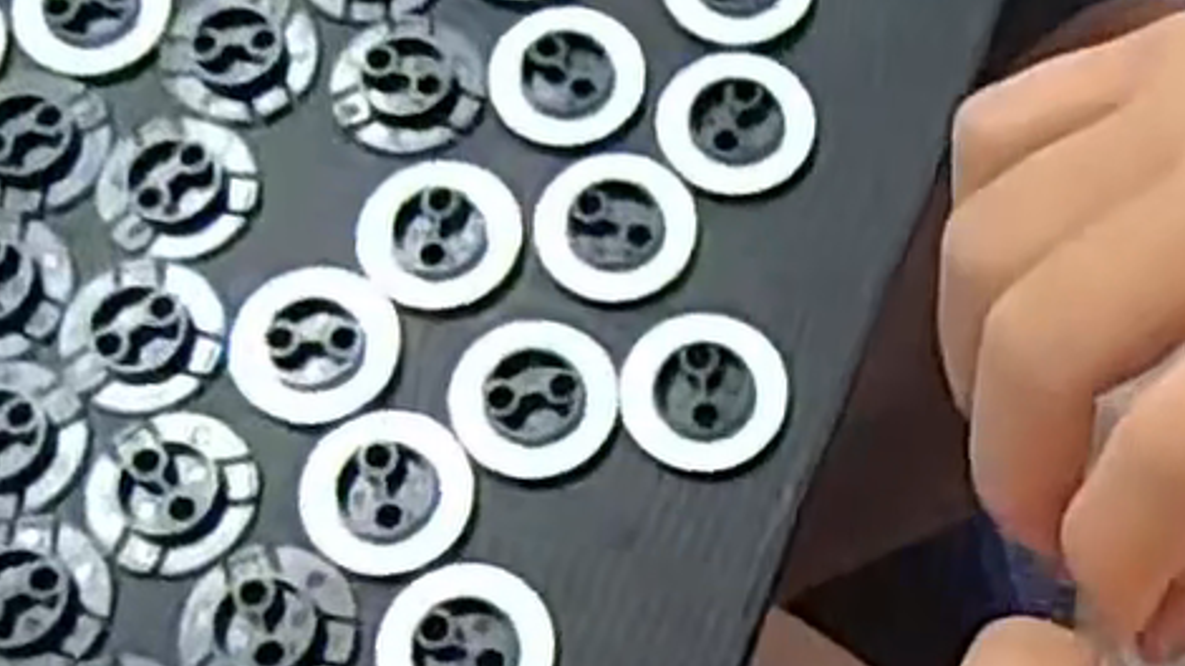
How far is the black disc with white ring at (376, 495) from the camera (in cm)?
28.1
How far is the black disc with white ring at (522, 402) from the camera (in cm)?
28.7
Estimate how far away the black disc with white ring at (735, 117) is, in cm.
30.7
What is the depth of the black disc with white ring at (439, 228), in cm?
29.7
